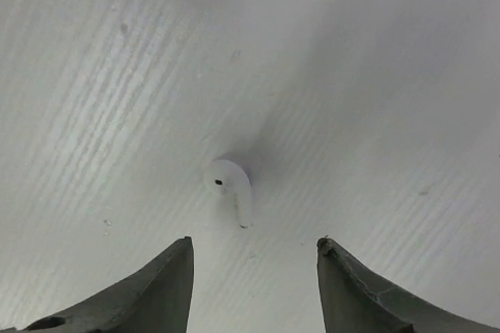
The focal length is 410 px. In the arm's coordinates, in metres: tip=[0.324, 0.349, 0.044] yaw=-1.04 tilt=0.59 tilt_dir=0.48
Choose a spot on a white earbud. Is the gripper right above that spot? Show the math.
White earbud: pixel (226, 177)
Going straight down, the gripper lands at: (253, 217)
Gap right in the image ≈ -0.011 m
Gap up in the image ≈ 0.019 m
Image right, in the arm's axes = (cos(yaw), sin(yaw)) = (cos(-1.04), sin(-1.04)) = (0.506, -0.862)
Image up, in the arm's axes = (-sin(yaw), cos(yaw)) = (0.862, 0.506)
Move = gap right · image right + gap up · image up = -0.011 · (0.506, -0.862) + 0.019 · (0.862, 0.506) = (0.011, 0.019) m
Target = tip + move = (0.324, 0.349) + (0.011, 0.019) = (0.335, 0.368) m
Length of the move = √(0.011² + 0.019²) = 0.022 m
Lined up (within 0.02 m)? 0.022 ≥ 0.02, so no
